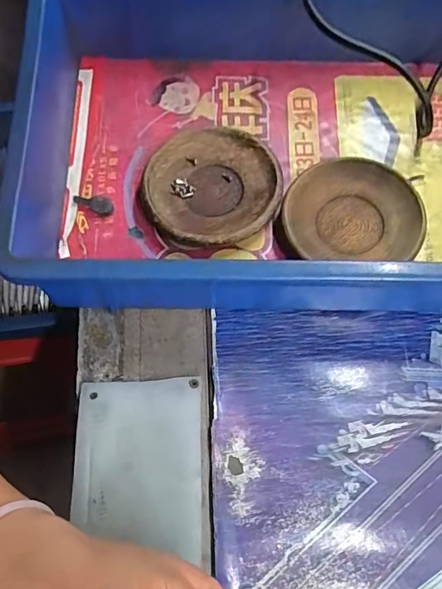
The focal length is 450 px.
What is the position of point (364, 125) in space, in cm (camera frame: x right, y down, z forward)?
(12.9, -13.9, 46.7)

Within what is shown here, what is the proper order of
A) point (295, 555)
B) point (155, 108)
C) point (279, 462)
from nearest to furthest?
point (295, 555), point (279, 462), point (155, 108)

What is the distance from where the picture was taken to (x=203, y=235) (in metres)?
0.383

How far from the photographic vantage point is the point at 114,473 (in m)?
0.301

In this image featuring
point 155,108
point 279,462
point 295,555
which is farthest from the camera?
point 155,108

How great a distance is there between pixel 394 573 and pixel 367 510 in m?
0.047

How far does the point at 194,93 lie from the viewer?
18.78 inches

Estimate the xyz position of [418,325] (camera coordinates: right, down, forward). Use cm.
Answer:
(16.0, 3.3, 37.5)

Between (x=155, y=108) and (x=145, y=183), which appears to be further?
(x=155, y=108)

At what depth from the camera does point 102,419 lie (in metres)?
0.321

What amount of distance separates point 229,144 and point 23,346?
0.349 m

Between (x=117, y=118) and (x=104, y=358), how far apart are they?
226 mm

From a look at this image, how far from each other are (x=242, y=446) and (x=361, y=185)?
24.5cm

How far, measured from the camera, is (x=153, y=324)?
368 mm

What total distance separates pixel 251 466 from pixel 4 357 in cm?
40.7

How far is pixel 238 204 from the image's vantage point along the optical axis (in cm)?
41.0

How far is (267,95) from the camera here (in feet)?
1.562

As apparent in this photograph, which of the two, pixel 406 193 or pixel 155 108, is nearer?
pixel 406 193

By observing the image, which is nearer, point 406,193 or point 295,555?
point 295,555

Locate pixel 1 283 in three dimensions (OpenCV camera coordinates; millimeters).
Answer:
(-238, -2, 494)

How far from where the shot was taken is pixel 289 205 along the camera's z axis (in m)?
0.407

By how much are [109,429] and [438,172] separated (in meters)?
0.361

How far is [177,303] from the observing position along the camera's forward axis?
36.6 centimetres
